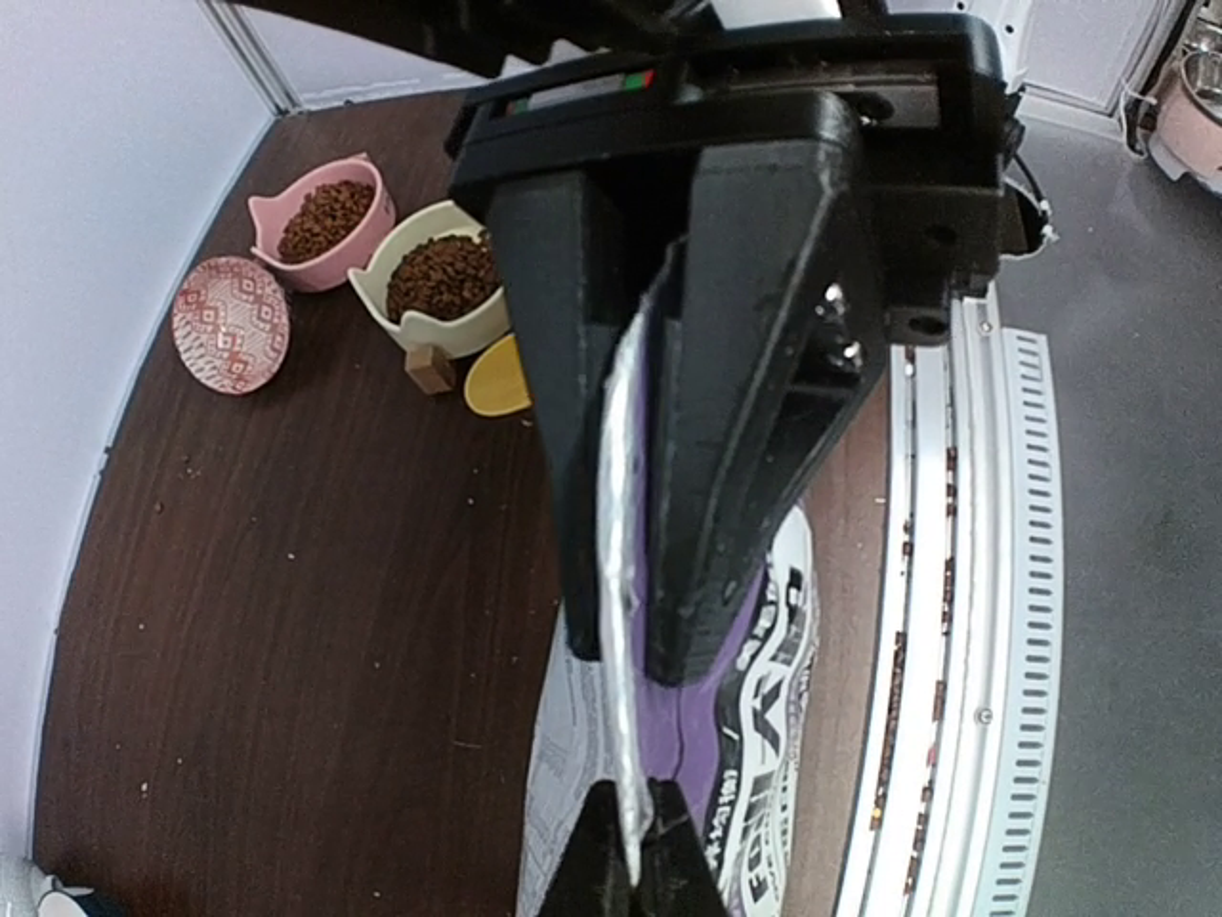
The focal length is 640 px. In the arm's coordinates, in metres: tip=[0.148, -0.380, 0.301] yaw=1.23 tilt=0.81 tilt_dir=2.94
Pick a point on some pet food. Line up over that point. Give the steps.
Pet food: pixel (443, 277)
Where the gripper would land: (702, 746)
Gap right in the image ≈ -0.175 m
Gap up in the image ≈ 0.311 m
Image right, in the arm's axes = (cos(yaw), sin(yaw)) = (cos(1.23), sin(1.23)) = (0.334, 0.942)
Image up, in the arm's axes = (-sin(yaw), cos(yaw)) = (-0.942, 0.334)
Move = gap right * image right + gap up * image up = -0.175 * (0.334, 0.942) + 0.311 * (-0.942, 0.334) = (-0.351, -0.061) m
Target = tip + move = (0.148, -0.380) + (-0.351, -0.061) = (-0.203, -0.441) m
Length of the move = sqrt((-0.351)^2 + (-0.061)^2) = 0.356 m
Lined up before moving (within 0.02 m)? 0.356 >= 0.02, so no
